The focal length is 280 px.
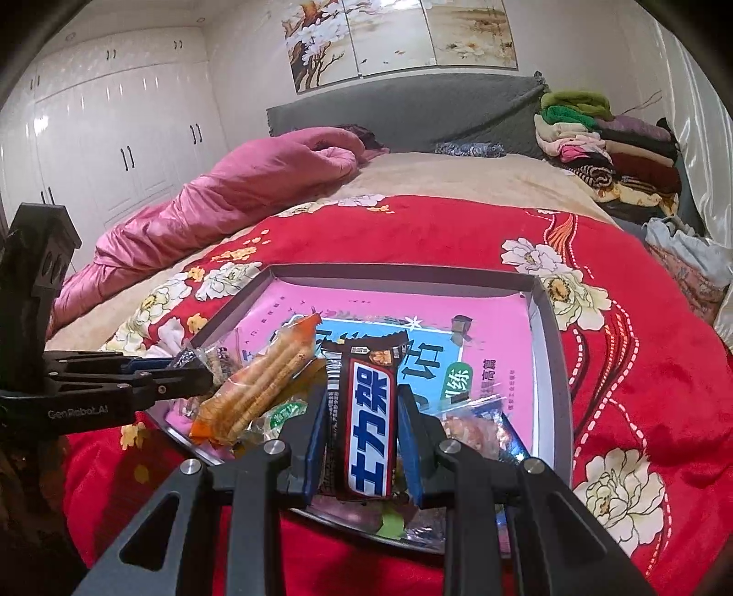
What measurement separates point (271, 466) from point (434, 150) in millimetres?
1973

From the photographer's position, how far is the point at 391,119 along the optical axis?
5.228ft

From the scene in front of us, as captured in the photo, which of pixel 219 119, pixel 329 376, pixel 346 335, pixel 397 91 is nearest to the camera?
pixel 329 376

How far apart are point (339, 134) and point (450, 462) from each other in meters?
1.38

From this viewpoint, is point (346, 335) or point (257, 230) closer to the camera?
point (346, 335)

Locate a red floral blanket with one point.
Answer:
[642, 367]

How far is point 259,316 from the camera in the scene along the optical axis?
29.4 centimetres

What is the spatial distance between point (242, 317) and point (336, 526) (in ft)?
0.81

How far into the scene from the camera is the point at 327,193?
2.671ft

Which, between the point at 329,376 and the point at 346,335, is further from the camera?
the point at 346,335

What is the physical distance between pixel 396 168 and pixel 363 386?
1134 mm

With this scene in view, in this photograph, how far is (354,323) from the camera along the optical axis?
0.847 feet

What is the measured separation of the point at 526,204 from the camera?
511 mm

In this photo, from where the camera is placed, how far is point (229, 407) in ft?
0.44

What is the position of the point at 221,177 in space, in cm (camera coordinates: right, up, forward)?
(-38.5, 39.0, 62.2)

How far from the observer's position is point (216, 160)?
2191mm

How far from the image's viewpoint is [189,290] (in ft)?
1.22

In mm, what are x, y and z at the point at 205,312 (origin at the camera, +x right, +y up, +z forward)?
(-187, 9, 295)
